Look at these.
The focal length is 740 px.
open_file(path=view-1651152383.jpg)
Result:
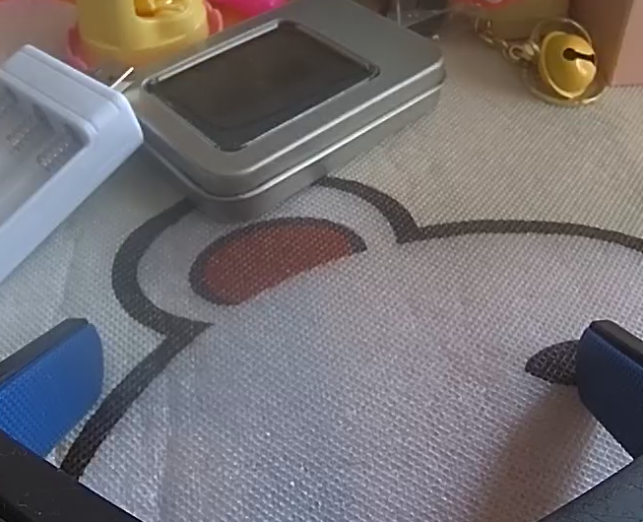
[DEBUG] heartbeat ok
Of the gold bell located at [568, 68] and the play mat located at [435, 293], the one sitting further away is the gold bell.
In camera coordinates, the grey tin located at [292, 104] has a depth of 0.198 m.
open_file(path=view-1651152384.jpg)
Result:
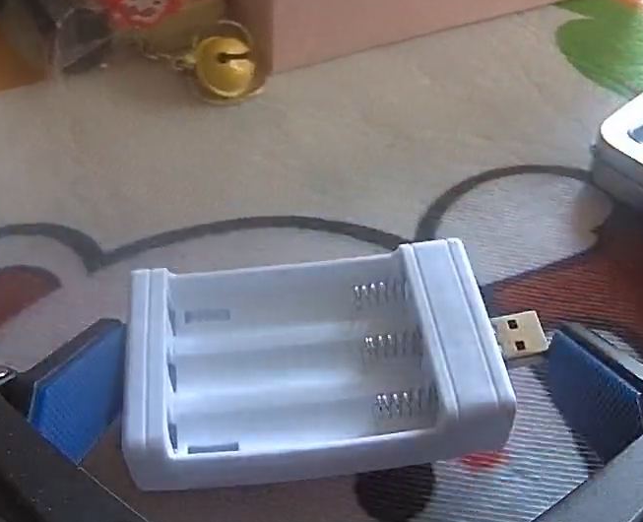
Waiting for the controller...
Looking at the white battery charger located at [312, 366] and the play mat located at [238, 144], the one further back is the play mat.
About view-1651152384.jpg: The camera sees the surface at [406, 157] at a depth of 0.230 m.
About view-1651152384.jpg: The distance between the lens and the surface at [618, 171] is 0.212 m.
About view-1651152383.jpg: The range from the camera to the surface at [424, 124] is 0.219 m.
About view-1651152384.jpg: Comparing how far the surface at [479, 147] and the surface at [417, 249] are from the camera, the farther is the surface at [479, 147].
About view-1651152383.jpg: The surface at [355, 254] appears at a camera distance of 0.183 m.
